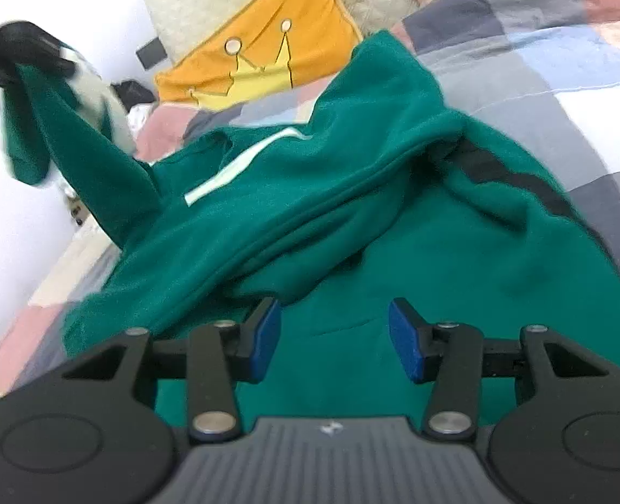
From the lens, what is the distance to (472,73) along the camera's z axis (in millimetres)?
497

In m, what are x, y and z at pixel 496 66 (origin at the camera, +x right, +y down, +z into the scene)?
(0.268, -0.263, 0.486)

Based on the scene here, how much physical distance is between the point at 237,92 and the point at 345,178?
2.275 ft

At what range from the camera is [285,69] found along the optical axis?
835 millimetres

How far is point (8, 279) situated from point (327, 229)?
121.9cm

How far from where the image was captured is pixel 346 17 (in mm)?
835

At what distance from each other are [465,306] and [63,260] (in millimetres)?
755

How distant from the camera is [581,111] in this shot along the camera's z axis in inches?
13.12

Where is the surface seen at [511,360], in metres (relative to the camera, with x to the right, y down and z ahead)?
(0.047, 0.027, 0.084)

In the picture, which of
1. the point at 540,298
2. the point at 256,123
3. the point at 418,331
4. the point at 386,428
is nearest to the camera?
the point at 386,428

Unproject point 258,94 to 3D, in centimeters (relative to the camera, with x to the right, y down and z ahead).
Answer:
(-12.2, -35.5, 85.5)

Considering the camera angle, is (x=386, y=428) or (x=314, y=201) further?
(x=314, y=201)

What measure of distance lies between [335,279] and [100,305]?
0.755 feet

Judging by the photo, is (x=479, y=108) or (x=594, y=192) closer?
(x=594, y=192)

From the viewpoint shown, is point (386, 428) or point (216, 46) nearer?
point (386, 428)

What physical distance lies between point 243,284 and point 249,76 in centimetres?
73.1

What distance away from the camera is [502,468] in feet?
0.152

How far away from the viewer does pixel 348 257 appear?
31.1 centimetres

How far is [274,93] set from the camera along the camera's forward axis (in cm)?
82.7

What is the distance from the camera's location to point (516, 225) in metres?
0.244

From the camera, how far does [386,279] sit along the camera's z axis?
0.279 meters

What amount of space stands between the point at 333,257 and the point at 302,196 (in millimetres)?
53

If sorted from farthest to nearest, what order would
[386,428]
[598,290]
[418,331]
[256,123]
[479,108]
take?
[256,123] > [479,108] > [598,290] > [418,331] > [386,428]
